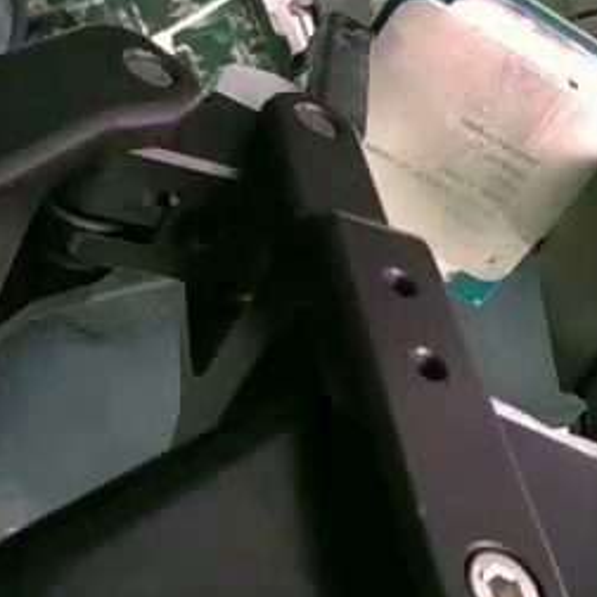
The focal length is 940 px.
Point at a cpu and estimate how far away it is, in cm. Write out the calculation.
Position in the image: (505, 114)
Edge pixels: (371, 59), (575, 193)
Size in the image = sqrt((575 - 371)^2 + (193 - 59)^2) = 244 px
Actual size: about 4.1 cm
Depth = focal length * actual size / size in the image = 940 * 4.1 / 244 = 15.8 cm
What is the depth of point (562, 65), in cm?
14.7
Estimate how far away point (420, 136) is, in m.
0.15
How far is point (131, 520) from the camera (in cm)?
6.4
